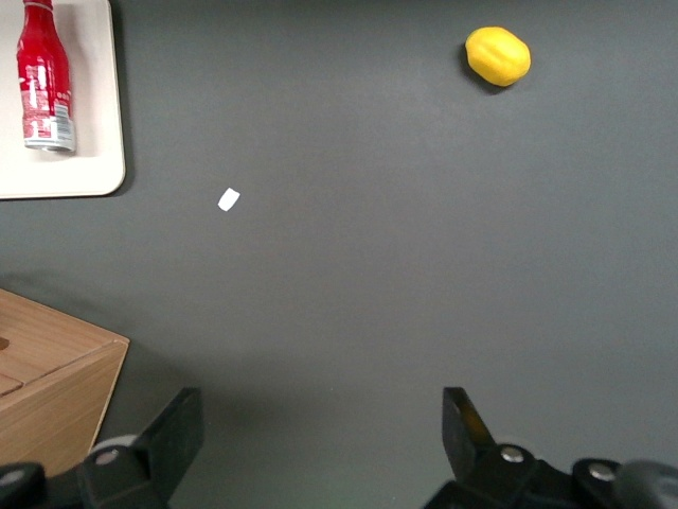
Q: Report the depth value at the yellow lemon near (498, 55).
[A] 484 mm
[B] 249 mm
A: [A]
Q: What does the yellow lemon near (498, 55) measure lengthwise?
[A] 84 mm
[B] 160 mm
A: [A]
